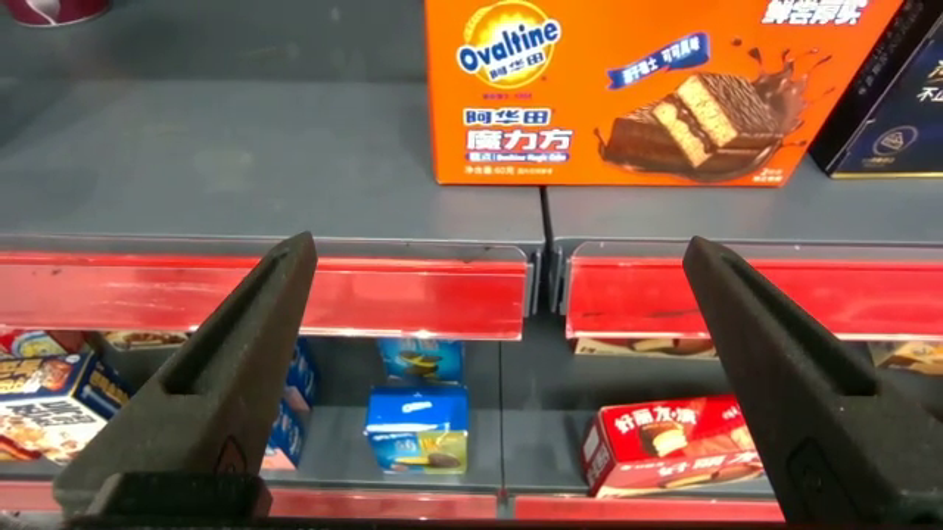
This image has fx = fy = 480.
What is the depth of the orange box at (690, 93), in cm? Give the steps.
Real span: about 17.0 cm
Endpoints: (430, 93), (842, 93)
Span in the image = 842 - 430 = 412 px
Depth = focal length * real span / span in the image = 480 * 17.0 / 412 = 19.8 cm
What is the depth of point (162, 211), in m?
0.234
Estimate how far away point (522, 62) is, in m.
0.190
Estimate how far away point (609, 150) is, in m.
0.221
